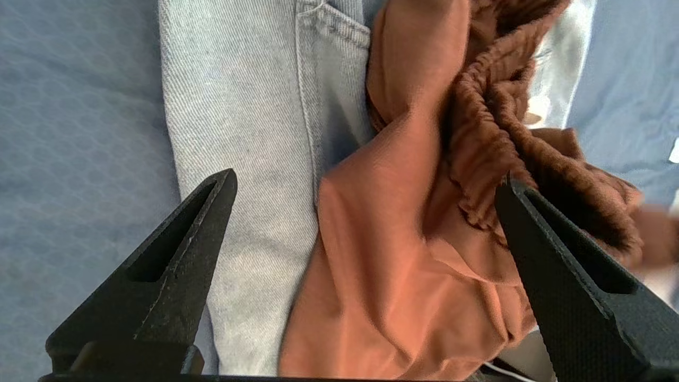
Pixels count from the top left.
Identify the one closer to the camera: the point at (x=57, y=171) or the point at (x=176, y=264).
The closer one is the point at (x=176, y=264).
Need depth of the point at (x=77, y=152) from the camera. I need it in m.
The depth is 0.144 metres.
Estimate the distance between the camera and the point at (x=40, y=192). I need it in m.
It's roughly 0.141 metres from the lens.
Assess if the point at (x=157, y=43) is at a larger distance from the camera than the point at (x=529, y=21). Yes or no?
No.
